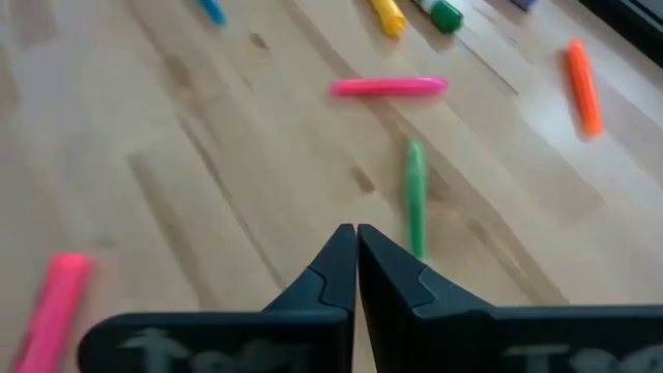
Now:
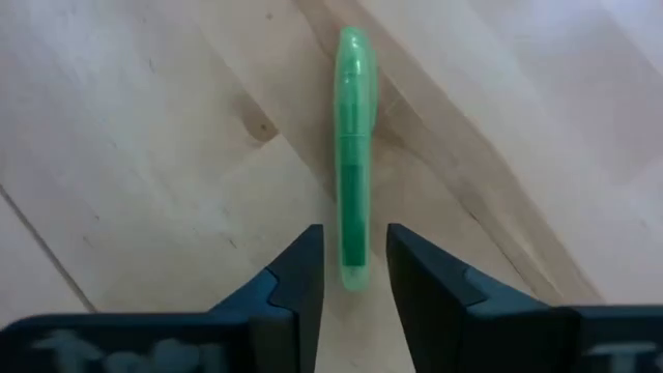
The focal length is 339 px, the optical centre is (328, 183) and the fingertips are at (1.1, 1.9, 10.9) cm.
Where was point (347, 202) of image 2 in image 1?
[414, 225]
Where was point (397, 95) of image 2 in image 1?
[438, 175]
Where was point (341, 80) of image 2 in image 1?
[408, 163]
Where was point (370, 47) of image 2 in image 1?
[423, 148]
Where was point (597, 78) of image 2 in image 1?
[546, 176]
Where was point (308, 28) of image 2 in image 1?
[389, 138]
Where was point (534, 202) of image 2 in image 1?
[516, 235]
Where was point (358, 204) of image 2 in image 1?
[421, 226]
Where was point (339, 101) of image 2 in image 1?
[409, 174]
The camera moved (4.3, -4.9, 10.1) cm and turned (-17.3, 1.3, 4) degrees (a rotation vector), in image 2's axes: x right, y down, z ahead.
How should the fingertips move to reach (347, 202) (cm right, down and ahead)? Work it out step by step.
Match in image 1: (414, 225)
Lens distortion: small
Corrected for the turn = (414, 225) rotated by (17.3, -1.3, -4) degrees = (406, 116)
Shift in y = 116 - 202 = -86 px
Pixels from centre = 116 - 183 = -67 px
Depth = (focal length × move down - pixels from centre × move ahead) / shift = (339 × (-4.9) - (-67) × 10.1) / (-86) = (-1661.1 - (-676.7)) / (-86) = -984.4 / (-86) = 11.4 cm
Right of the camera = (x - centre x) × depth / focal length = (347 - 328) × 11.4 / 339 = 0.6 cm
Down from the camera = (y - centre y) × depth / focal length = (202 - 183) × 11.4 / 339 = 0.6 cm
From the fingertips = (right, down, depth) - fingertips = (0.6, 0.6, 11.4) - (1.1, 1.9, 10.9) = (-0.5, -1.3, 0.5) cm
Between the fingers? maybe
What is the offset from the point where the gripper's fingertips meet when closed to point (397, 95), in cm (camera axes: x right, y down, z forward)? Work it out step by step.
Match in image 1: (438, 175)
Lens distortion: small
Corrected for the turn = (438, 175) rotated by (17.3, -1.3, -4) degrees = (431, 61)
Shift in x = 431 - 397 = 34 px
Pixels from centre = 431 - 328 = 103 px
Depth = (focal length × move right - pixels from centre × move ahead) / shift = (339 × 4.3 - 103 × 10.1) / 34 = (1457.7 - 1040.3) / 34 = 417.4 / 34 = 12.3 cm
Right of the camera = (x - centre x) × depth / focal length = (397 - 328) × 12.3 / 339 = 2.5 cm
Down from the camera = (y - centre y) × depth / focal length = (95 - 183) × 12.3 / 339 = -3.2 cm
From the fingertips = (right, down, depth) - fingertips = (2.5, -3.2, 12.3) - (1.1, 1.9, 10.9) = (1.4, -5.1, 1.4) cm
Between the fingers? no
